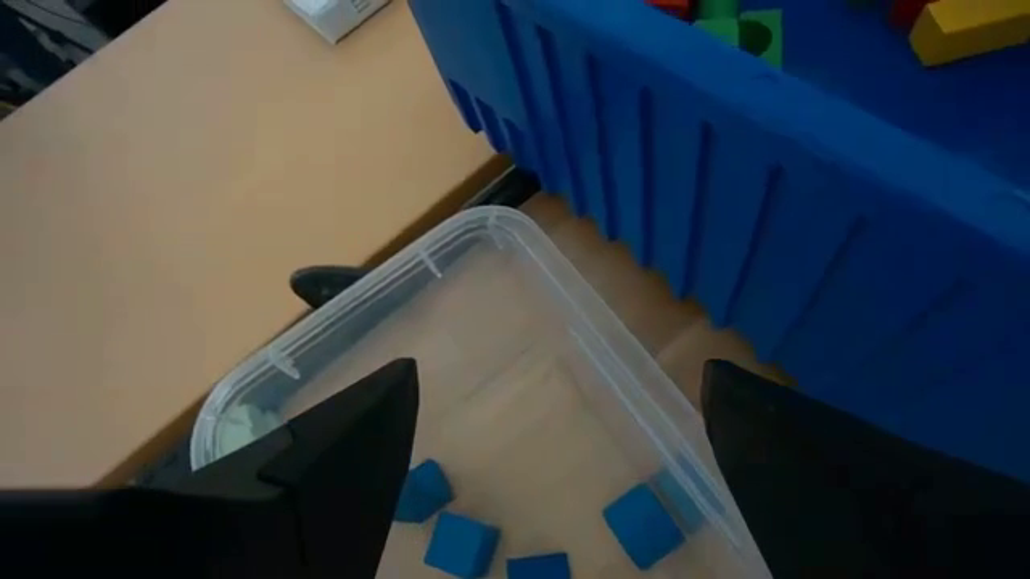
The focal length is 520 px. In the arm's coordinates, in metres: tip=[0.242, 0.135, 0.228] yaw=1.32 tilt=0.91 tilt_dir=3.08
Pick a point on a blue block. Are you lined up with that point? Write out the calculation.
Blue block: pixel (646, 529)
Where the gripper would land if lowered vertically: (632, 522)
Gap right in the image ≈ 0.007 m
Gap up in the image ≈ -0.004 m
Image right, in the arm's axes = (cos(yaw), sin(yaw)) = (cos(1.32), sin(1.32)) = (0.248, 0.969)
Image up, in the arm's axes = (-sin(yaw), cos(yaw)) = (-0.969, 0.248)
Move = gap right × image right + gap up × image up = 0.007 × (0.248, 0.969) + (-0.004) × (-0.969, 0.248) = (0.006, 0.006) m
New position = tip + move = (0.242, 0.135) + (0.006, 0.006) = (0.248, 0.141) m
Distance to move = √(0.006² + 0.006²) = 0.008 m
Lined up (within 0.02 m)? 0.008 < 0.02, so yes
